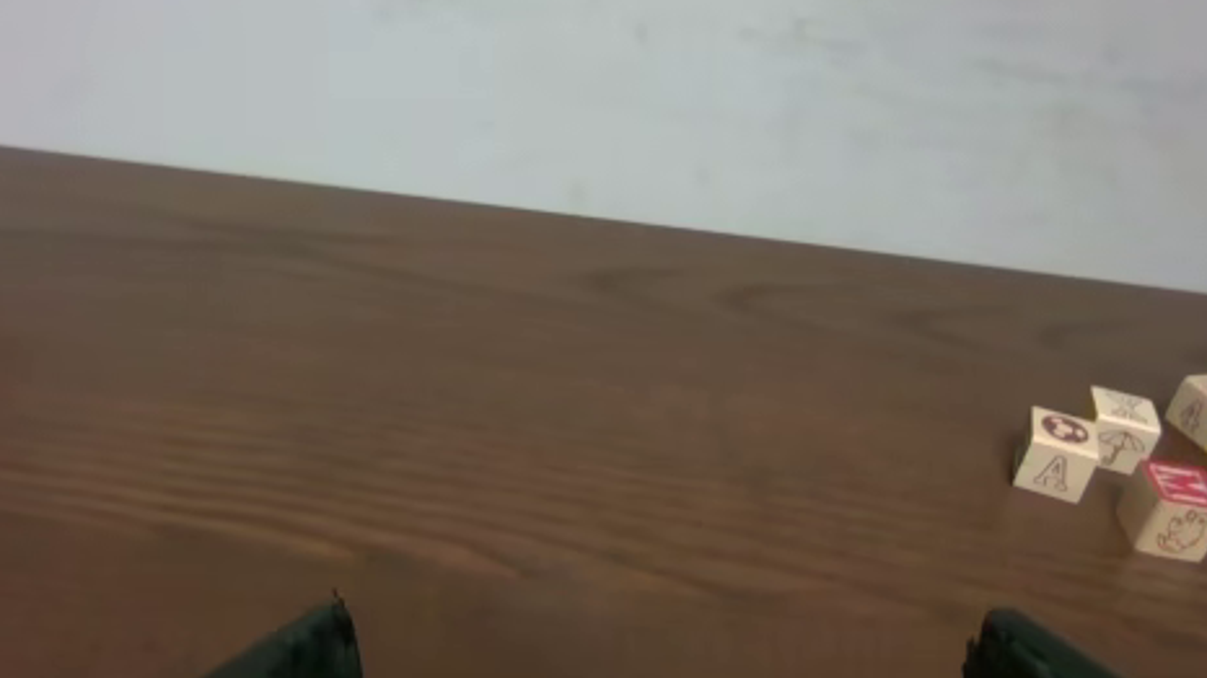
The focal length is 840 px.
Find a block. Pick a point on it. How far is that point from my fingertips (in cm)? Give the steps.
Where the fingertips would meet: at (658, 650), depth ≈ 9.5 cm
Block: at (1169, 508), depth ≈ 35.6 cm
Forward = object depth - fingertip depth = 35.6 - 9.5 = 26.1 cm
Right of the fingertips ≈ 21.6 cm
Down from the fingertips ≈ 3.3 cm
Straight-line distance = √(forward² + right² + down²) = √(26.1² + 21.6² + 3.3²) = 34.0 cm
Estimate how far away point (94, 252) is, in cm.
49.3
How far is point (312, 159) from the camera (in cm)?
60.5
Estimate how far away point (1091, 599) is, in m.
0.339
